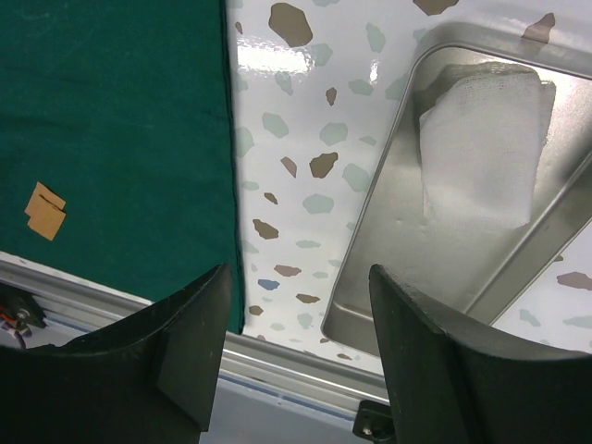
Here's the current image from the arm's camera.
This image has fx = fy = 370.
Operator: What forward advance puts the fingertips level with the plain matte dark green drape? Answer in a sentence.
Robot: Moving straight along its axis, the tool tip reaches the level of the plain matte dark green drape after 11.0 cm.
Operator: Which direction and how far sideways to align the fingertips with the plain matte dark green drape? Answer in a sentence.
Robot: The sideways correction needed to align the end effector with the plain matte dark green drape is 11.1 cm to the left.
